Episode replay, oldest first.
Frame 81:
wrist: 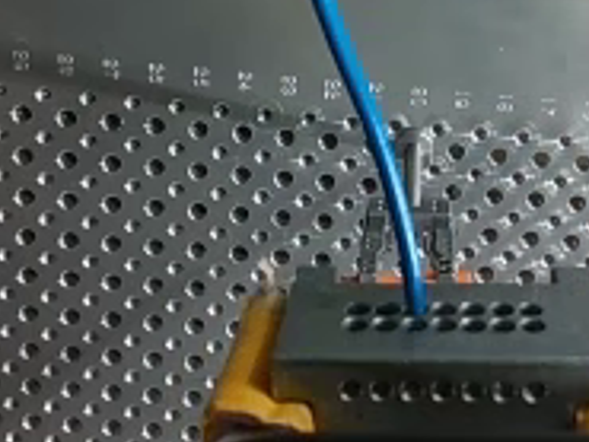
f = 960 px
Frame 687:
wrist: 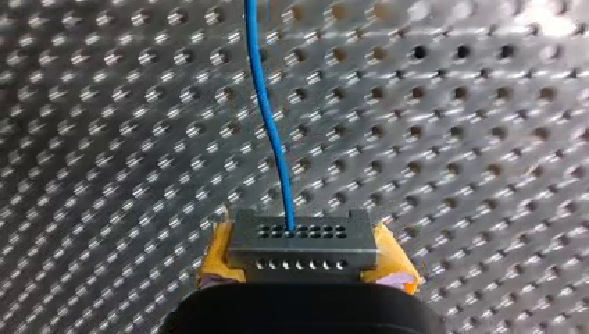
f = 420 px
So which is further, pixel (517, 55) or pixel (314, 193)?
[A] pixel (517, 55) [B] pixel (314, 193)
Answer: B
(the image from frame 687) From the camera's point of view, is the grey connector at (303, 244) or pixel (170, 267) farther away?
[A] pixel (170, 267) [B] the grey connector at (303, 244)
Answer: A
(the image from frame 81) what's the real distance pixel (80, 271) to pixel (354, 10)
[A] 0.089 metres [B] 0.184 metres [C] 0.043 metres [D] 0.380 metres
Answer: B
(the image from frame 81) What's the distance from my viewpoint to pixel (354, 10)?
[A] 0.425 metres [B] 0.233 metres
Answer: A
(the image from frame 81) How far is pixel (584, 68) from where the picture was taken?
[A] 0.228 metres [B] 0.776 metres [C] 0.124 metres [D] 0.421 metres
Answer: D
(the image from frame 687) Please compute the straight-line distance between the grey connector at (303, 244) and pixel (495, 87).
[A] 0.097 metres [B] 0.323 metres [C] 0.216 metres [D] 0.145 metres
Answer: D
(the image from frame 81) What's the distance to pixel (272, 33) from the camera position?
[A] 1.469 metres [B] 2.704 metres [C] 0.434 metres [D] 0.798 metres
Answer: C
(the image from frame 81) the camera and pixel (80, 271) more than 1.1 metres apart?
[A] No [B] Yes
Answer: A
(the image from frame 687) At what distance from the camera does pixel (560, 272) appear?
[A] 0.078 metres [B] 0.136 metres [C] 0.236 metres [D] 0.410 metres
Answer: C
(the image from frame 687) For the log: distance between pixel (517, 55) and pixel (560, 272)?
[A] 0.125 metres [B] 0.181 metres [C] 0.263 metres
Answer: A
